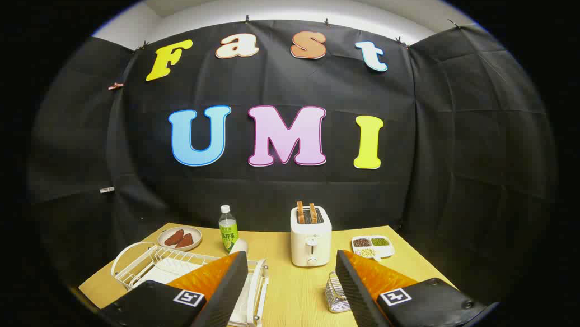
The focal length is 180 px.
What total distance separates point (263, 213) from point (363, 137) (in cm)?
64.7

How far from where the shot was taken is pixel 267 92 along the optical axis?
0.789 metres

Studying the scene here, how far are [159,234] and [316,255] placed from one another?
0.709 metres

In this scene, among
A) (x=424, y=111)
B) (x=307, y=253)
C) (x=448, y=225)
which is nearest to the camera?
(x=307, y=253)

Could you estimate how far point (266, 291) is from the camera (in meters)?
0.370

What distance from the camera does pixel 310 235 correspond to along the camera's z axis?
470 millimetres

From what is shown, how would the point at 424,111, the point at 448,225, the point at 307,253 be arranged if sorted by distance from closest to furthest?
the point at 307,253 < the point at 448,225 < the point at 424,111

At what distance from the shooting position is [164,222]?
2.602 feet

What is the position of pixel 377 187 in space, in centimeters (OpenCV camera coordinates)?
(45.9, 13.5, 88.3)

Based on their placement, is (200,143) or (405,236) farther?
(405,236)

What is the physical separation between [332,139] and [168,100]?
0.859 m

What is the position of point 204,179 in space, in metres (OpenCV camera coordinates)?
(-0.400, 0.076, 0.785)

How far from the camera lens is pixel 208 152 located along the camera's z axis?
77.3cm

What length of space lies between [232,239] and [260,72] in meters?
0.826

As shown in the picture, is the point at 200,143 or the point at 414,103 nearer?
the point at 200,143

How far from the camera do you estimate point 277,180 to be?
2.692 ft

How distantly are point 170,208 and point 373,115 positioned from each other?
121.6 cm

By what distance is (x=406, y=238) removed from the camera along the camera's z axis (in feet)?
2.858

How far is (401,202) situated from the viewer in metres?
0.915

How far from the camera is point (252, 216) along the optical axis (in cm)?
81.7

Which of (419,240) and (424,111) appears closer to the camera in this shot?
(419,240)

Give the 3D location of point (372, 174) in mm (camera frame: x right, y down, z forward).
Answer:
(427, 60, 880)

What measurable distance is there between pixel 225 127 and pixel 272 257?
0.639m
